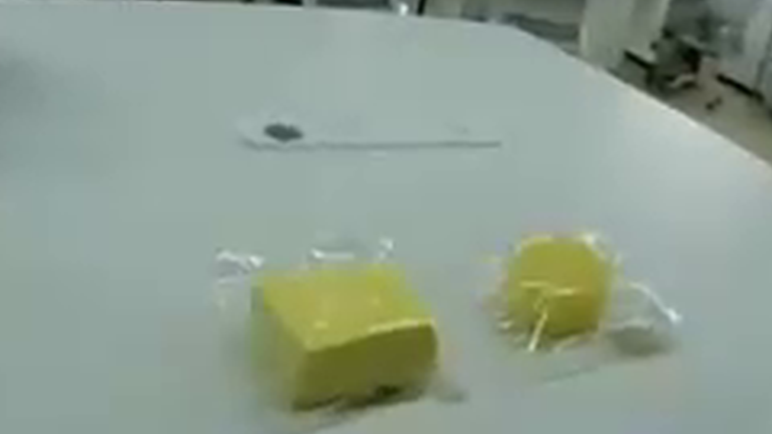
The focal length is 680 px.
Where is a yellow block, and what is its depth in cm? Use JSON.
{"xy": [342, 335], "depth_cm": 34.6}
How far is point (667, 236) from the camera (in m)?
0.618
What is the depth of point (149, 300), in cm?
40.4
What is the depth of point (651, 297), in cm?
50.6
